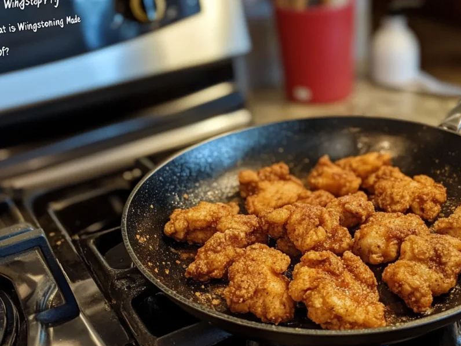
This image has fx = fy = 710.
Tell me the distance between the camera and the fried chicken piece at <337, 291>. Give it in cm. Digits only.
45.5
Would pixel <152, 111> be farther from the viewpoint than the pan rim at <337, 332>? (Y/N)
Y
What is the distance between the camera and pixel <36, 54>? Give it in cm. Digits only.
59.6
What depth would a depth sensor at the camera report for pixel <255, 159>? Give it in cm. Digits only.
63.5
Where along the depth axis is pixel <128, 106>, counting from the camera? Give it in cm. Digits only.
69.7
need distance the fried chicken piece at <337, 291> to pixel <255, 159>
Give it in cm. Digits only.
21.4
